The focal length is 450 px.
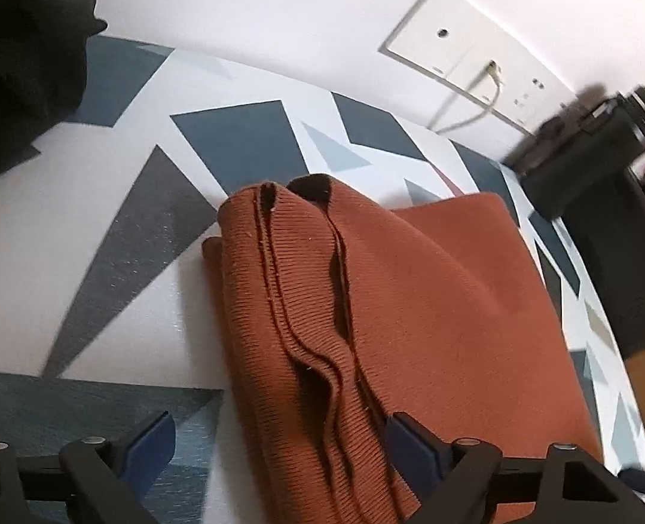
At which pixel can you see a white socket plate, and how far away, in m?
(470,49), 0.428 m

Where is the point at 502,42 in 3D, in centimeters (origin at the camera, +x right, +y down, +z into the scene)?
(20.4, -24.9, 42.7)

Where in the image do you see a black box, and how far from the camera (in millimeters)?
(626, 241), 584 millimeters

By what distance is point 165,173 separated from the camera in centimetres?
25.6

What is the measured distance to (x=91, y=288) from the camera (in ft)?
0.63

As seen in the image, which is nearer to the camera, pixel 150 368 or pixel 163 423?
pixel 163 423

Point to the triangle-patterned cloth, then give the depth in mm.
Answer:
(219, 139), 300 mm

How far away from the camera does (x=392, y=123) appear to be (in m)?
0.46

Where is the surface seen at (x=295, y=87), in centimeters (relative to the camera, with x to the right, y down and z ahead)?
(-2.3, -16.5, 39.6)

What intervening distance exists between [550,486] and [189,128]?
0.29m

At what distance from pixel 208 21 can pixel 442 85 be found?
268 millimetres

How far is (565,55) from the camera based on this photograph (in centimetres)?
46.0

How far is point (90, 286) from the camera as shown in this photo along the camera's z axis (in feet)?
0.63

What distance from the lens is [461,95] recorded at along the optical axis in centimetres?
49.2

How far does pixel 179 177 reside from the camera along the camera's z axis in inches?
10.26

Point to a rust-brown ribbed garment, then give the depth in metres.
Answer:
(375,318), 0.217 metres

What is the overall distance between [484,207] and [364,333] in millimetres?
178

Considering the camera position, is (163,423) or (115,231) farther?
(115,231)

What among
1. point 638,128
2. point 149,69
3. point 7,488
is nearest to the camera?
point 7,488

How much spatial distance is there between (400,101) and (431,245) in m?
0.28

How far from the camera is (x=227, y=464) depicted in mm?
184
